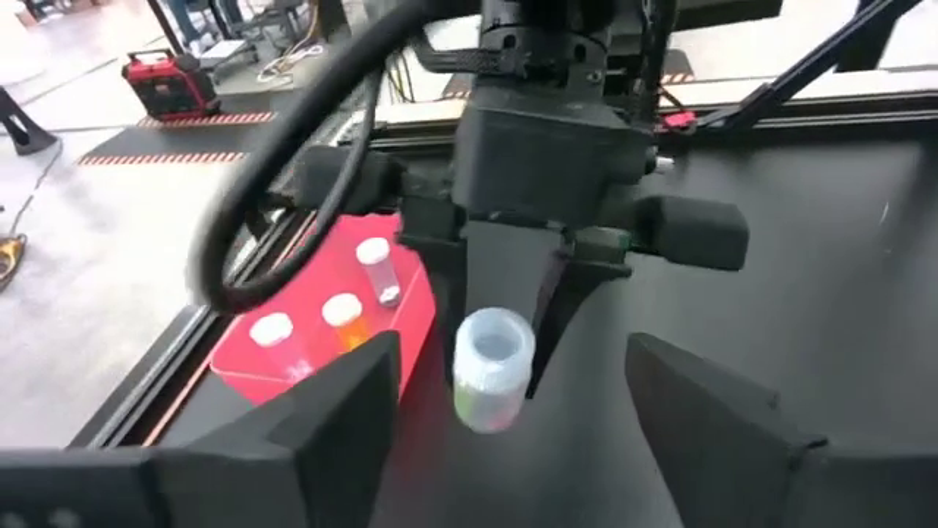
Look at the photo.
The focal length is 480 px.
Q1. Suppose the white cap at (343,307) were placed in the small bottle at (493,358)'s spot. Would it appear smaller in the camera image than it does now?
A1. no

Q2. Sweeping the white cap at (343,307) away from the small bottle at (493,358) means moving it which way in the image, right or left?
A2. left

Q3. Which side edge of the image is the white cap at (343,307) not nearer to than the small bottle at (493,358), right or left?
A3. right

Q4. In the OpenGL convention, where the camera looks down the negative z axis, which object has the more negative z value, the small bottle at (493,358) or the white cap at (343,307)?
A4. the white cap

